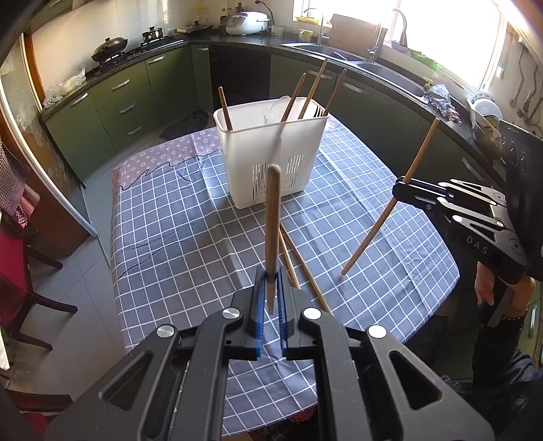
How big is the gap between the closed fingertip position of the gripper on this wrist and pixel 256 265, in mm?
171

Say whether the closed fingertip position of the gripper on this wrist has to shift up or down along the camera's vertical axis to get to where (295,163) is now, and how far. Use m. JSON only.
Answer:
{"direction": "up", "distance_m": 0.121}

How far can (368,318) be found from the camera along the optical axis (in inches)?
10.21

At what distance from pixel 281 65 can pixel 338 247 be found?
102.2 cm

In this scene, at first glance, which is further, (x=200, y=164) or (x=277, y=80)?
(x=277, y=80)

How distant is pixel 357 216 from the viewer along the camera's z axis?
0.35 metres

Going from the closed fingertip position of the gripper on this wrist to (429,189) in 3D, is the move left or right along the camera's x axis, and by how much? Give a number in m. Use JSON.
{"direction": "right", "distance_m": 0.148}

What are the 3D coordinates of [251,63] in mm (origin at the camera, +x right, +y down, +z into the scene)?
(-107, -942, 972)

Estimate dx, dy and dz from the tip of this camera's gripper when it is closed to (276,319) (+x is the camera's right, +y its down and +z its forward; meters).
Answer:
(0.009, 0.095, 0.128)

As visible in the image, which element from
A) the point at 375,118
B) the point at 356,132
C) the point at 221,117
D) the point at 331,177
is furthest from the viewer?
the point at 356,132

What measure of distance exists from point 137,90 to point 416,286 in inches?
74.45

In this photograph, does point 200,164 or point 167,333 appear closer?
point 167,333

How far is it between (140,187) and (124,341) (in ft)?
0.97

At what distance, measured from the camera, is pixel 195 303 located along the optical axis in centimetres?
26.3

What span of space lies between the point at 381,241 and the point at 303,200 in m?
0.16

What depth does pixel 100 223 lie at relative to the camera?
110.1 cm

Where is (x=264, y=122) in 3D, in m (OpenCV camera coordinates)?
(-0.007, -0.144, 0.278)

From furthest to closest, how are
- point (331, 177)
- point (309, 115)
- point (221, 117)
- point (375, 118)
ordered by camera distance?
point (375, 118), point (331, 177), point (309, 115), point (221, 117)

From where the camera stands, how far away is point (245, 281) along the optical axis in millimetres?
285

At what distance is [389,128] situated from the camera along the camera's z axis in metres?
0.72

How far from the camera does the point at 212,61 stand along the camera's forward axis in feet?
3.76

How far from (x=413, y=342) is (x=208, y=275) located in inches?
37.02

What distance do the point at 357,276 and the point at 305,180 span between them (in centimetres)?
18.1

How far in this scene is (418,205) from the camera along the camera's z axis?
15.0 centimetres

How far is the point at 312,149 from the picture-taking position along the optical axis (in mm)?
283

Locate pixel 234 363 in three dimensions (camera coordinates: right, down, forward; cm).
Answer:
(-4.6, 18.3, 22.2)

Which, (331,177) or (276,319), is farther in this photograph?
(331,177)
